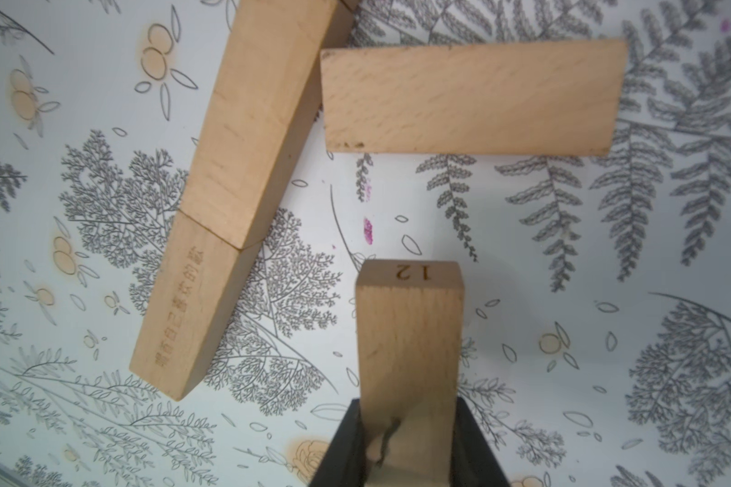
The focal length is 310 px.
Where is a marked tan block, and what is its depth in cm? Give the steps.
Pixel: (521, 98)
Endpoints: (324, 107), (618, 97)
Apparent size = √((618 − 324)² + (107 − 97)²) = 294 px
Real size ≈ 7.5 cm
Distance from the camera = focal length × real size / apparent size = 310 × 7.5 / 294 = 7.9 cm
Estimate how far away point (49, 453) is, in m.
0.17
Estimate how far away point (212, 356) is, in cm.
13.2
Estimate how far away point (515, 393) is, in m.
0.12
